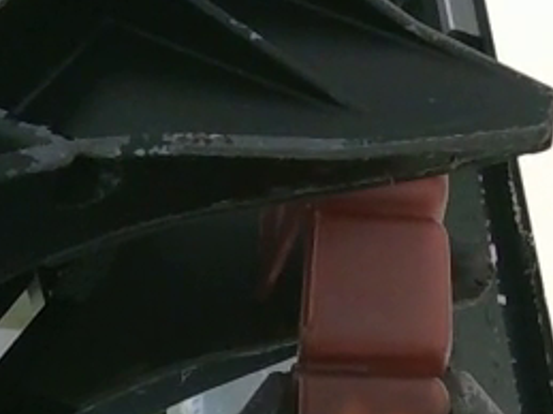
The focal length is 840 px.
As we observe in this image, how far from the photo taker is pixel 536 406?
1.284 feet

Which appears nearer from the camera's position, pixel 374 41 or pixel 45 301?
pixel 374 41

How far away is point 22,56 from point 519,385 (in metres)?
0.34

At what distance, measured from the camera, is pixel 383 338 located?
122mm

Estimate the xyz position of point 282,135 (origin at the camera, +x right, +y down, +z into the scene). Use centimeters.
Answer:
(0.1, -1.0, 12.6)

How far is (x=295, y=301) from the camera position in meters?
0.16

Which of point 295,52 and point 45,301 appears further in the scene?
point 45,301

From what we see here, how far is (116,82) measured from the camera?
13.0 cm

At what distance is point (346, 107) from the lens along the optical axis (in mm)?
132

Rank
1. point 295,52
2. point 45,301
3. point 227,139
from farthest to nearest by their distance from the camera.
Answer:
point 45,301
point 295,52
point 227,139

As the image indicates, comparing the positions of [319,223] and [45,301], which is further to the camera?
[45,301]

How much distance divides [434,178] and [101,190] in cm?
5.3

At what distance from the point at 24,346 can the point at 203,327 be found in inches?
1.30

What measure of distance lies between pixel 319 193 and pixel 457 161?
0.02 meters

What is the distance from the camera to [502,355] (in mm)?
414

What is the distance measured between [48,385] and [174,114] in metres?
0.06

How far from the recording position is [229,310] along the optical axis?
164 mm

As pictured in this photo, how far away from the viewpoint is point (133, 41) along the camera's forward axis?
0.14 metres

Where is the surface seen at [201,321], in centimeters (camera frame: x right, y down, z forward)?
(-1.4, 2.2, 16.3)

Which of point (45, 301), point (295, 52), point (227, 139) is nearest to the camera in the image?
point (227, 139)

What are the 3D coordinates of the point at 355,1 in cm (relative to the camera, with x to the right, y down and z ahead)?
(1.4, -3.5, 14.7)

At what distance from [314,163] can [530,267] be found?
0.32 metres

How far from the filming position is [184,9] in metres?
0.14
